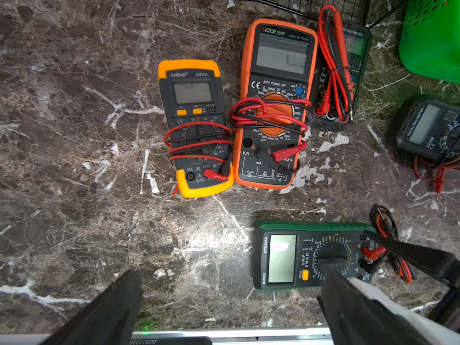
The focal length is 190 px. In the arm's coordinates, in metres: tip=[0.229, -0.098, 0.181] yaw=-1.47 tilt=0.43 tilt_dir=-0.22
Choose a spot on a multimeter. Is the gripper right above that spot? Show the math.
Multimeter: pixel (301, 250)
Spot straight below the gripper: (213, 203)
Offset right in the image ≈ 0.114 m
Offset up in the image ≈ -0.058 m
Image right, in the arm's axes = (cos(yaw), sin(yaw)) = (cos(-1.47), sin(-1.47)) = (0.101, -0.995)
Image up, in the arm's axes = (-sin(yaw), cos(yaw)) = (0.995, 0.101)
Move = offset right * image right + offset up * image up = 0.114 * (0.101, -0.995) + (-0.058) * (0.995, 0.101) = (-0.046, -0.119) m
Target = tip + move = (0.229, -0.098) + (-0.046, -0.119) = (0.183, -0.217) m
Distance to move = sqrt((-0.046)^2 + (-0.119)^2) = 0.128 m
Lined up (within 0.02 m)? 0.128 >= 0.02, so no
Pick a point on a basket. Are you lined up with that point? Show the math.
Basket: pixel (443, 51)
Spot straight below the gripper: (213, 203)
Offset right in the image ≈ 0.240 m
Offset up in the image ≈ 0.162 m
Image right, in the arm's axes = (cos(yaw), sin(yaw)) = (cos(-1.47), sin(-1.47)) = (0.101, -0.995)
Image up, in the arm's axes = (-sin(yaw), cos(yaw)) = (0.995, 0.101)
Move = offset right * image right + offset up * image up = 0.240 * (0.101, -0.995) + 0.162 * (0.995, 0.101) = (0.185, -0.222) m
Target = tip + move = (0.229, -0.098) + (0.185, -0.222) = (0.414, -0.320) m
Distance to move = sqrt(0.185^2 + (-0.222)^2) = 0.289 m
Lined up (within 0.02 m)? 0.289 >= 0.02, so no
